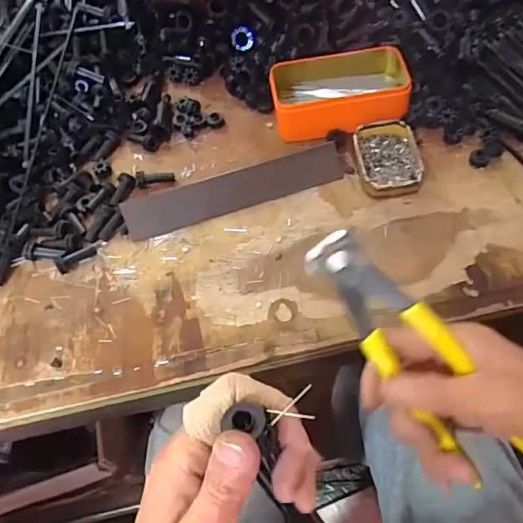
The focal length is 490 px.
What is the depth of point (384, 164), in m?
0.485
